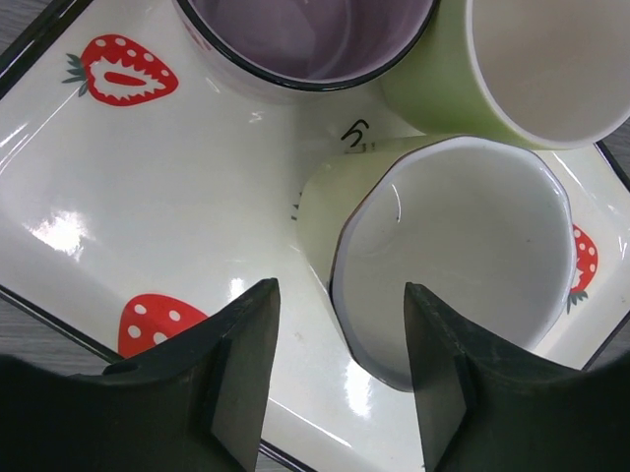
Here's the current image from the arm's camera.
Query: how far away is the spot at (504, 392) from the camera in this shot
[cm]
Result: Maybe 5.1 cm.
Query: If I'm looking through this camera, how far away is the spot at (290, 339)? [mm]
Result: It's about 240 mm away.
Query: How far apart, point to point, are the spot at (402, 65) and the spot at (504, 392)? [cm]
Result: I get 15.2 cm.
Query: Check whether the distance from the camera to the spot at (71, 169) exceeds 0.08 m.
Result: yep
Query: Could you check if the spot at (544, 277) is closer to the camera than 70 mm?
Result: nope
